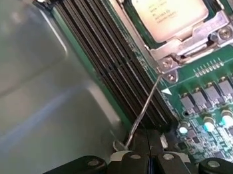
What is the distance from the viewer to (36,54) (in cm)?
19.8

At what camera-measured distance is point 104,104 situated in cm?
23.7

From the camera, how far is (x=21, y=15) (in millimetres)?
200

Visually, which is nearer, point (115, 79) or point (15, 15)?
point (15, 15)

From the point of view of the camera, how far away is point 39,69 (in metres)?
0.194

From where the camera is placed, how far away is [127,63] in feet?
0.695

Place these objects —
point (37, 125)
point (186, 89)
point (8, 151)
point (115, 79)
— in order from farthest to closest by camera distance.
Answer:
point (115, 79)
point (186, 89)
point (37, 125)
point (8, 151)

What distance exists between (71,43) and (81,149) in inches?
3.51

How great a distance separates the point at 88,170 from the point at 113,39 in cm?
12.7

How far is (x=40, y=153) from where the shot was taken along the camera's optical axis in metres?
0.172

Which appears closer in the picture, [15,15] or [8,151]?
[8,151]

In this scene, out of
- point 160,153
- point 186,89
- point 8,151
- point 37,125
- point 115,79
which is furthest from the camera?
point 115,79

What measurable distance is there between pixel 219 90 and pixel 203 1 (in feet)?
0.219

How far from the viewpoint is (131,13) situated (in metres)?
0.191

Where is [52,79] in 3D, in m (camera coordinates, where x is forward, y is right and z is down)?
(0.201, -0.048, -0.006)

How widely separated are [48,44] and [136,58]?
0.072 meters

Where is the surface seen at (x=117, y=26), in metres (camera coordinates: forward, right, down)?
(0.203, 0.001, -0.048)

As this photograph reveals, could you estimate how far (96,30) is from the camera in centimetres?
21.0

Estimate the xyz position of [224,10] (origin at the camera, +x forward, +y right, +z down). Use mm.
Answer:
(164, 70, -49)

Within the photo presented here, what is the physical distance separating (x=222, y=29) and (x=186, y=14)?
0.082ft

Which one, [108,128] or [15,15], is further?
[108,128]

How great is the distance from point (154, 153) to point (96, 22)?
121 millimetres

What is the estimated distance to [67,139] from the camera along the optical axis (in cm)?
19.3
